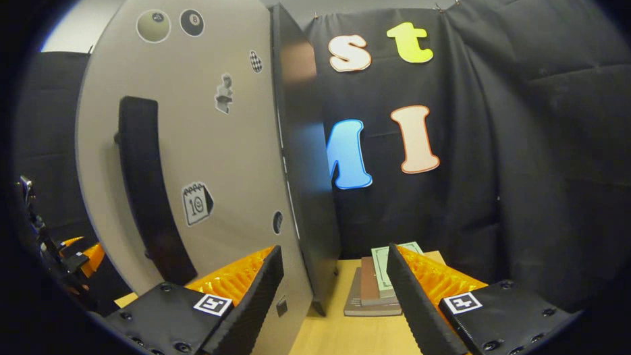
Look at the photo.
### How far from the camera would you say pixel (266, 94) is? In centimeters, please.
34.8 cm

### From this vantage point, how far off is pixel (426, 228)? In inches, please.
31.5 in

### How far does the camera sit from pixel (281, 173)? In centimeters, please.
39.3 cm

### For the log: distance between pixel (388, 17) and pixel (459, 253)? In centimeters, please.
133.7 cm

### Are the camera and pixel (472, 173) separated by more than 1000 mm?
no

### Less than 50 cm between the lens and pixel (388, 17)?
no

